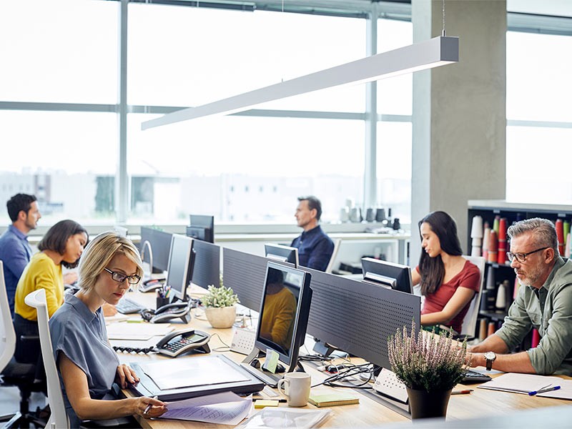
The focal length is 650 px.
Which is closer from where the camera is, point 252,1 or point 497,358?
point 497,358

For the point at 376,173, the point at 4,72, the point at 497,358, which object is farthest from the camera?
the point at 376,173

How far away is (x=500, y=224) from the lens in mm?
4602

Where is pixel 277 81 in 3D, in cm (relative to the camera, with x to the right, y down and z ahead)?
(-9, -145, 704)

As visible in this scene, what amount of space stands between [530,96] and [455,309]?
5.01 meters

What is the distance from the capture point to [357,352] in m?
2.38

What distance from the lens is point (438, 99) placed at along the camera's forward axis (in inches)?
198

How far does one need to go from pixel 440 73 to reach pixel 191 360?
3.41 metres

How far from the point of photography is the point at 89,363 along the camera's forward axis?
6.90 feet

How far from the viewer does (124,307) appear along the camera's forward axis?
12.6 feet

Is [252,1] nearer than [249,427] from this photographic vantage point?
No

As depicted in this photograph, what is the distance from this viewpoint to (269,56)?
715 cm

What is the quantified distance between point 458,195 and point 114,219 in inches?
139

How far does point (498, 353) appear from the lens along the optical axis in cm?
286

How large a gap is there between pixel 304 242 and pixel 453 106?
159 cm

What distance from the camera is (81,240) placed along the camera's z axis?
11.8 feet

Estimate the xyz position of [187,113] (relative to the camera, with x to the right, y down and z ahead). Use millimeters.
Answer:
(-705, -726, 4652)

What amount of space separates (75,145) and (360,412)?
5.30 m

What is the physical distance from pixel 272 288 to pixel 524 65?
20.5 ft

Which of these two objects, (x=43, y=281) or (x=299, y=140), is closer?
(x=43, y=281)

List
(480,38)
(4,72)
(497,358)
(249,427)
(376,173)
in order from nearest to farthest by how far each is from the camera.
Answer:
(249,427), (497,358), (480,38), (4,72), (376,173)

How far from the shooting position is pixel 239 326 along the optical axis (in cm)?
331

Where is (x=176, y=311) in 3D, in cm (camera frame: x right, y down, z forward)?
(-59, 52, 351)
